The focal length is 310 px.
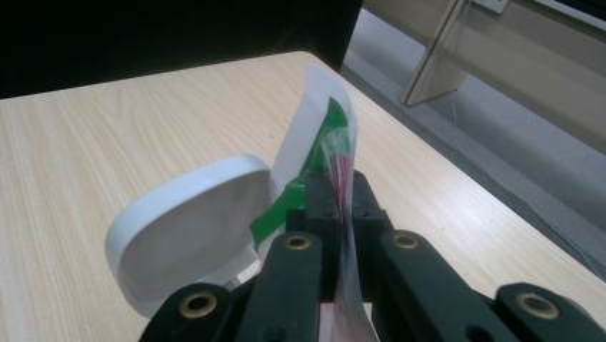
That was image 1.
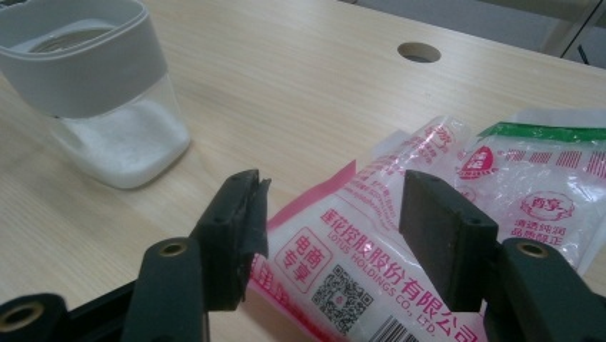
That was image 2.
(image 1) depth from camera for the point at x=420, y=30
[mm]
1507 millimetres
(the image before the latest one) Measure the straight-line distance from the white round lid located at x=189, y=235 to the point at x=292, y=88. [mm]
406 millimetres
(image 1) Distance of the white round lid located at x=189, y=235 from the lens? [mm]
124 millimetres
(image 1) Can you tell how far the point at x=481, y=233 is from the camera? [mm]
368 millimetres
